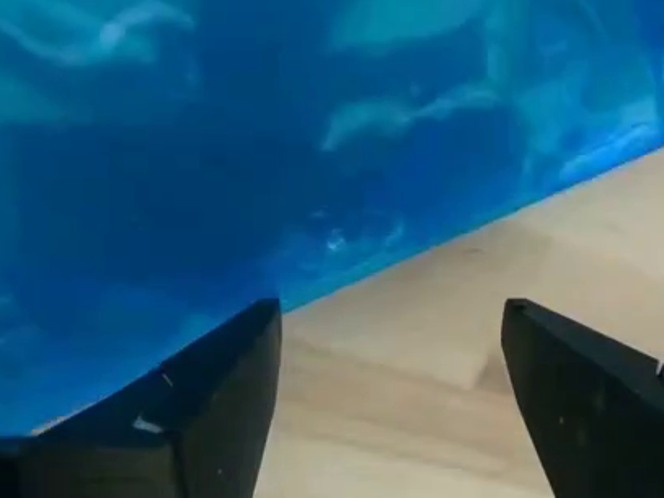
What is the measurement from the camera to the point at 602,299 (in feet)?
0.432

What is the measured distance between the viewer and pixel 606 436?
7.6 cm

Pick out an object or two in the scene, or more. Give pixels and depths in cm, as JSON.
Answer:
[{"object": "blue case", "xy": [278, 128], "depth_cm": 10.5}]

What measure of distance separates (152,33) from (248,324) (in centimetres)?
5.6

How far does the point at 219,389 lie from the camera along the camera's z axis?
69 millimetres

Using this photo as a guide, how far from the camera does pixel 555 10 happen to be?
101 mm

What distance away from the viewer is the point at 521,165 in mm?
113

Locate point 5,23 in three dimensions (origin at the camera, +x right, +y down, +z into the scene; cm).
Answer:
(-5.7, -3.9, 9.3)

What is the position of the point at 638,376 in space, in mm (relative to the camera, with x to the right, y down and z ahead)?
(43, 18, 72)

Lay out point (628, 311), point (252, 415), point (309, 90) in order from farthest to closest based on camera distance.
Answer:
point (628, 311), point (309, 90), point (252, 415)

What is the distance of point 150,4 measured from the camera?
0.095 m

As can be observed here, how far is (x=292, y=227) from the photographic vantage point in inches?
4.43

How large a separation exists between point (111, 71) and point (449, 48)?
0.210 feet

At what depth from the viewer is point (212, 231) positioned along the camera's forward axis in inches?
4.36

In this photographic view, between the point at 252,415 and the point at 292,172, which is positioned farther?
the point at 292,172

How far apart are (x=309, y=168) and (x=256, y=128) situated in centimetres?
1.3

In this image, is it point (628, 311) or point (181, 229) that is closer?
point (181, 229)
